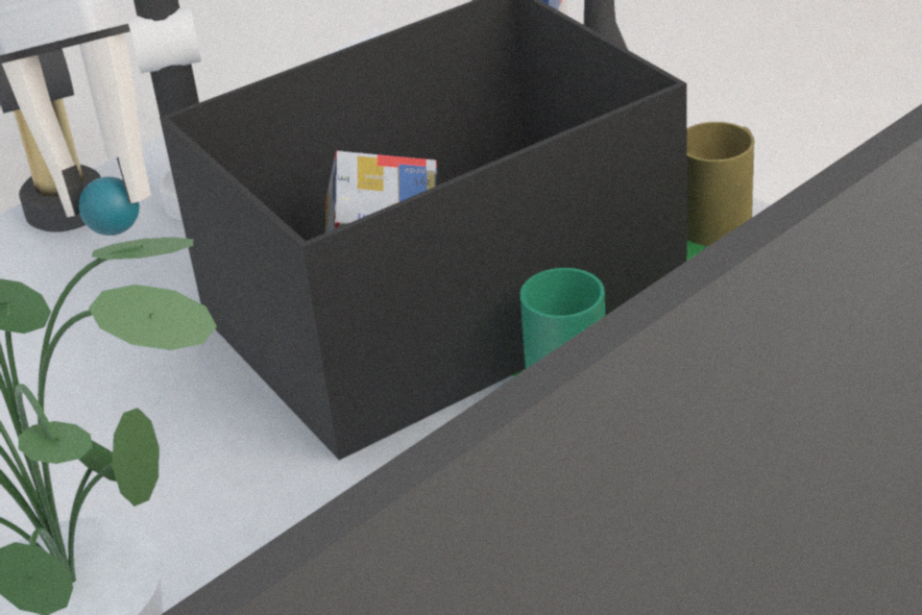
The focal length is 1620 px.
Q1. Is the mug at [718, 180] nearer to the camera than the ball at [108, 207], or the other way round? Answer in a sentence.
A1. When the ball at [108, 207] and the mug at [718, 180] are compared by distance to the camera, the closer is the ball.

Q2. In three-dimensional space, how far apart are the mug at [718, 180] and the ball at [108, 207]? Answer in a sentence.
A2. The estimated distance from the ball at [108, 207] to the mug at [718, 180] is 0.63m.

Q3. Where along the depth axis is the spot at pixel [676, 253], counting from the camera? Answer in a sentence.
A3. In this image, the depth of the spot at pixel [676, 253] is roughly 1.49m.

Q4. Guess how far the spot at pixel [152, 240] is from the lens. Answer in a sentence.
A4. The camera depth at the spot at pixel [152, 240] is 0.97m.

Q5. Estimate the distance that separates the spot at pixel [152, 240] and the spot at pixel [347, 116]. Answer in a sentence.
A5. The direct distance between the spot at pixel [152, 240] and the spot at pixel [347, 116] works out to 0.58m.

